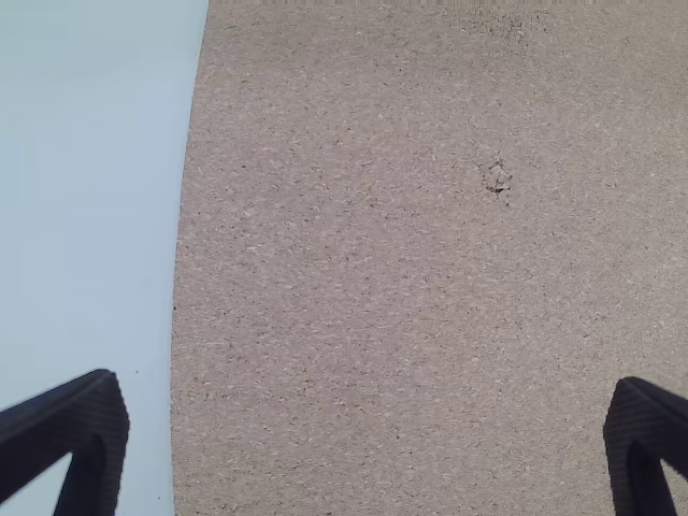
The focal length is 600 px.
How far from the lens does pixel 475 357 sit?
0.217 metres

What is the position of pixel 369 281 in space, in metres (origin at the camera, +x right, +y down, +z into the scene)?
(-0.001, 0.005, 0.217)

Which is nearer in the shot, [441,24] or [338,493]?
[338,493]

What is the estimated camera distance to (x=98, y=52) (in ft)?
0.732

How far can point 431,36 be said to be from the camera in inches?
9.08

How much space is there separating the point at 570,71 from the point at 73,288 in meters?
0.229

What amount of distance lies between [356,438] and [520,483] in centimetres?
6.8

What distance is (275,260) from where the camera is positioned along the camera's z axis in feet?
0.709

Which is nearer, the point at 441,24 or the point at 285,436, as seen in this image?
the point at 285,436

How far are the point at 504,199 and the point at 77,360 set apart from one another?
0.596ft

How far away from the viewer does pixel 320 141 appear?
0.222 m

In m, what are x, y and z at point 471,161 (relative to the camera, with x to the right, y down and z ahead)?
(0.039, -0.041, 0.224)

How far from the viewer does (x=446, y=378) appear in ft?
0.706

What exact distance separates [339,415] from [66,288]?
4.76 inches

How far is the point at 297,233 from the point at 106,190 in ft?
0.268

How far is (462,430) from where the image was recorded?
8.41 inches

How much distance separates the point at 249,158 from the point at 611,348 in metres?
0.162

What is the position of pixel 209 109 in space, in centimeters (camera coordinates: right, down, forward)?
(-6.5, -6.4, 22.2)

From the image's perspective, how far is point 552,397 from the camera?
8.56 inches

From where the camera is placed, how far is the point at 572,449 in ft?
0.707
